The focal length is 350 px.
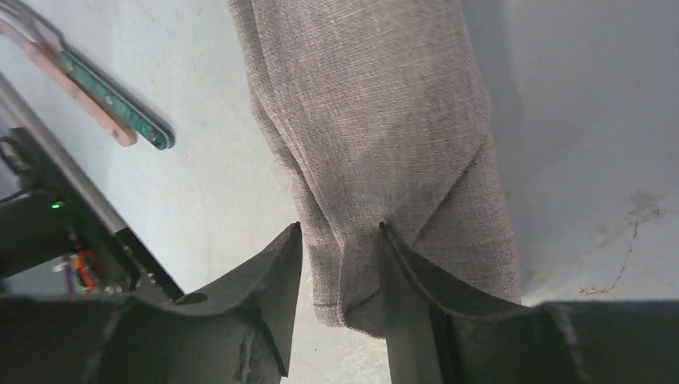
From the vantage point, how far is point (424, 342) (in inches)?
2.54

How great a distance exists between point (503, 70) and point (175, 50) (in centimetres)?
17.0

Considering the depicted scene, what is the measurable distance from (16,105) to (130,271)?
0.201 metres

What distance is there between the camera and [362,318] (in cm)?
15.6

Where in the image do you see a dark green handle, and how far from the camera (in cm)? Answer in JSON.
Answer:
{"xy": [112, 101], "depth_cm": 22.7}

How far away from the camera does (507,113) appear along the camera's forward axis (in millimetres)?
117

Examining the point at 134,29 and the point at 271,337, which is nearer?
the point at 271,337

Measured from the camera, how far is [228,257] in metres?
0.231

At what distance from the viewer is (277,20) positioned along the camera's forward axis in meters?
0.127

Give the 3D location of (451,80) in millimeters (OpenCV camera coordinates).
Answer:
(36, -37, 113)

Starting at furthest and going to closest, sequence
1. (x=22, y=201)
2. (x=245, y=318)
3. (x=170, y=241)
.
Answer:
(x=22, y=201)
(x=170, y=241)
(x=245, y=318)

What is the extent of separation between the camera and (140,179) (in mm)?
257

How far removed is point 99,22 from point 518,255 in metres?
0.274

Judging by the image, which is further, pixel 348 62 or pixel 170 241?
pixel 170 241

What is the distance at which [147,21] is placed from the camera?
0.195 metres

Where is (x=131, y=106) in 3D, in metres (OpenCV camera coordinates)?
(-0.137, -0.056, 0.223)

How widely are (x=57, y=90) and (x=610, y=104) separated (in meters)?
0.363

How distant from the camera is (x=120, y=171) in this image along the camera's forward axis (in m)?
0.270
